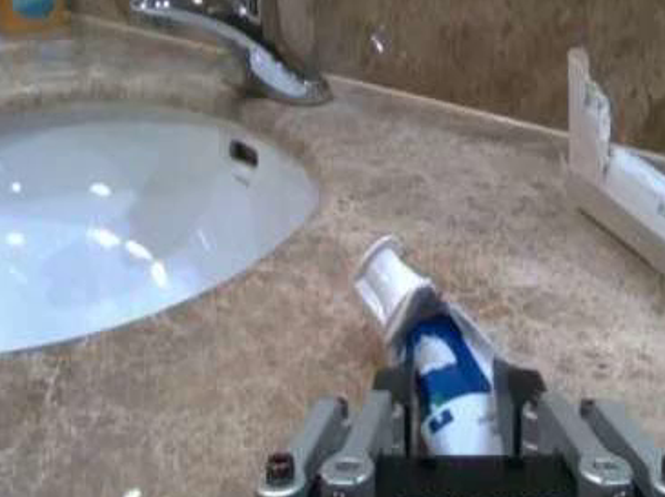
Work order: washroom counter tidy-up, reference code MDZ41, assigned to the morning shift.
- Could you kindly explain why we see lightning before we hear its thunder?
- Light travels through air much faster than sound does.
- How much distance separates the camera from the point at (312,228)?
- 36.6 centimeters
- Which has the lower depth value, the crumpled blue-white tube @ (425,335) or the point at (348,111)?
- the crumpled blue-white tube @ (425,335)
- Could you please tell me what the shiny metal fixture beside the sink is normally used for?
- Supplying running water
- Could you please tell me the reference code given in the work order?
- MDZ41
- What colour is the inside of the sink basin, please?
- White
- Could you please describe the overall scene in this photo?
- The photo shows a washroom countertop with a stone-like surface, a sink and a shiny tap. In the foreground, a gripper is holding a crumpled tube-like item. A light-coloured holder with some items in it sits near the right edge.
